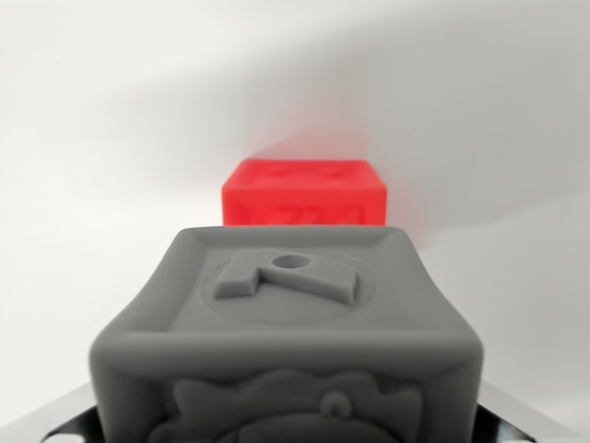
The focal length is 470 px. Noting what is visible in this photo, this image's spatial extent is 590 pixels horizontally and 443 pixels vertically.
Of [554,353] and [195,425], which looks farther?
[554,353]

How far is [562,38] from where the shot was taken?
184mm

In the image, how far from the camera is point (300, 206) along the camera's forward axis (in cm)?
15.4

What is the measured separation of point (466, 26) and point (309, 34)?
0.200 feet

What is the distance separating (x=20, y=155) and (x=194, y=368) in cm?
17.8

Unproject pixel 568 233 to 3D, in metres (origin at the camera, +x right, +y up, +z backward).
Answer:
(0.118, -0.005, -0.208)

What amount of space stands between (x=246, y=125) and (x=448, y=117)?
0.275 ft

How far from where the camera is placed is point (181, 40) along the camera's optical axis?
7.35 inches

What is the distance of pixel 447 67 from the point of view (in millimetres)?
188

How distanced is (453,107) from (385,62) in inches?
1.32

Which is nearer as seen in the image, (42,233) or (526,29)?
(526,29)

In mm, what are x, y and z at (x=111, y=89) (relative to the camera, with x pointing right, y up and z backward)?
(-79, 55, -193)

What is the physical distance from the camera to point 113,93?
7.62 inches

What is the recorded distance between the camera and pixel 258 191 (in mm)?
152

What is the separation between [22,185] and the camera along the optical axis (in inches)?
8.12

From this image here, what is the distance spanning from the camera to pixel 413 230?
20.8cm

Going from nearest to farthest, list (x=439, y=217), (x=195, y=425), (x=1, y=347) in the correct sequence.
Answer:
(x=195, y=425)
(x=439, y=217)
(x=1, y=347)

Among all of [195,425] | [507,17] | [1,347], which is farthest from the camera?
[1,347]

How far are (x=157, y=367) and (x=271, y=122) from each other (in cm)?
14.3

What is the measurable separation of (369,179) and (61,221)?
5.45 inches

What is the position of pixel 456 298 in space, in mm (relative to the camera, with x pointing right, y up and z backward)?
(72, -35, -218)

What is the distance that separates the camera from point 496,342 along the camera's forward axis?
0.738 ft

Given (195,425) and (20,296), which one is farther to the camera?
(20,296)
